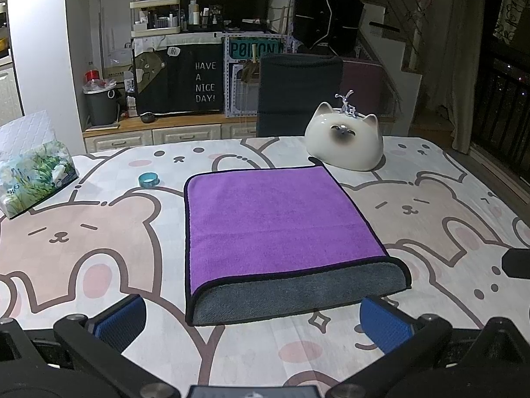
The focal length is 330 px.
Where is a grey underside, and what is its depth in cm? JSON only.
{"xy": [240, 301], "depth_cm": 36.6}
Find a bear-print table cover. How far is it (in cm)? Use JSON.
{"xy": [105, 238], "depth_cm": 47.0}
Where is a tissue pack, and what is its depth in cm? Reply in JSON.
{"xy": [30, 166], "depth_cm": 51.2}
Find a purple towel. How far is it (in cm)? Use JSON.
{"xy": [264, 225], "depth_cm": 50.8}
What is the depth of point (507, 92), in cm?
211.5
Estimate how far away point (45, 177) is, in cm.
53.5
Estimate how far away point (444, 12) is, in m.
2.19
